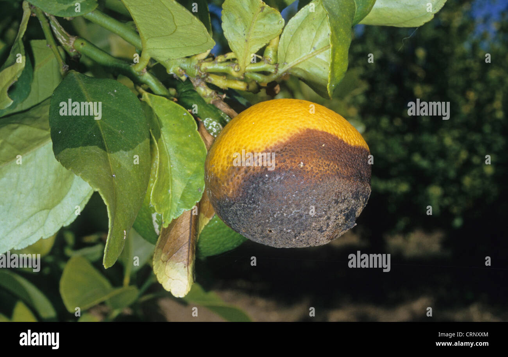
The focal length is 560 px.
Input: 4.1 centimeters wide hole, the rotting lemon located at (292, 176) pass or not
Output: No.
Input: Estimate the distance between the camera and the green leaf located at (104, 148). I need it in cm.
Output: 22.4
Input: How much is the distance from the green leaf located at (104, 148) to the rotting lemon located at (292, 176)? I need it in cm.
Output: 7.7
Input: How wide should I open the fingers to get around the stem located at (119, 66)? I need it in cm.
Output: 0.5
